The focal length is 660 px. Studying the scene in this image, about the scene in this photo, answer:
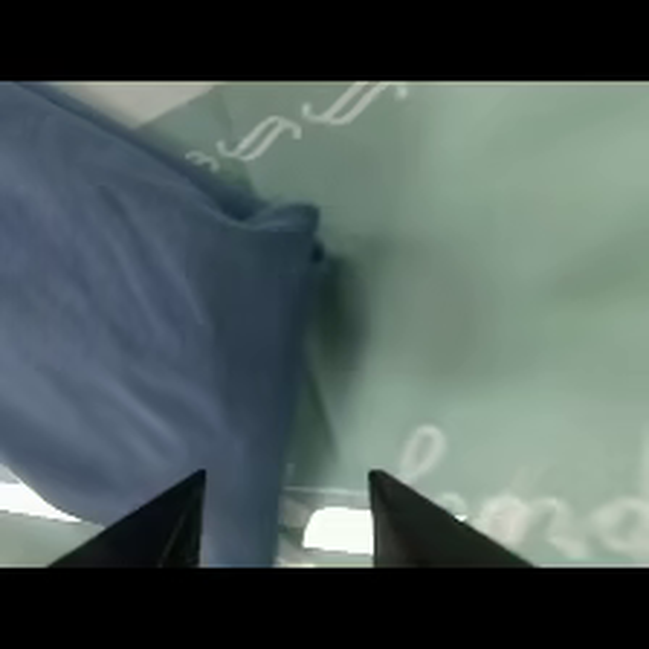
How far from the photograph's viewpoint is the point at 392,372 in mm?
209

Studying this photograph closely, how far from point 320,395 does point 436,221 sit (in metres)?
0.074

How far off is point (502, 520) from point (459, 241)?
0.282 feet

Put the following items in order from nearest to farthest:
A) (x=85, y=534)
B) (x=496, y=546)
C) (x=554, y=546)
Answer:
1. (x=496, y=546)
2. (x=554, y=546)
3. (x=85, y=534)

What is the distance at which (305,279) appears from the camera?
0.215 metres

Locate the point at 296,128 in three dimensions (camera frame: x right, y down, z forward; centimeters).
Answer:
(0.5, -7.0, 19.9)

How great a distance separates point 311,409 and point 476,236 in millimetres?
87

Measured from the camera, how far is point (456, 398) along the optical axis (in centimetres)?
19.8

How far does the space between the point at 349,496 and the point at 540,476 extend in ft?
0.234

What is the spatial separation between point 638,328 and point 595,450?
0.118 feet

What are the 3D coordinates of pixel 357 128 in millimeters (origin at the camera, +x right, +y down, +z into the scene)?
(21, -66, 188)

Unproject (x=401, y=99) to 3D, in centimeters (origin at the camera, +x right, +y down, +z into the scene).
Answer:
(3.2, -6.9, 17.7)

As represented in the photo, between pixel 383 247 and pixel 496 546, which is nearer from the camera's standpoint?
pixel 496 546

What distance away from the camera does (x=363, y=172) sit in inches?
7.62

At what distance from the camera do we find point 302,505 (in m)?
0.255

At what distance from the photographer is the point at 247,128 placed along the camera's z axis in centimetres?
21.0

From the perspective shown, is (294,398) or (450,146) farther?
(294,398)

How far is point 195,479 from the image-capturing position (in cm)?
18.5

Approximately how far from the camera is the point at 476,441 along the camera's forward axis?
199mm

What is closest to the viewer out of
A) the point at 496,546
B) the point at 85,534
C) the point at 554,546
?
the point at 496,546

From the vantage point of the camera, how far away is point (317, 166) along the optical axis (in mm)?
200
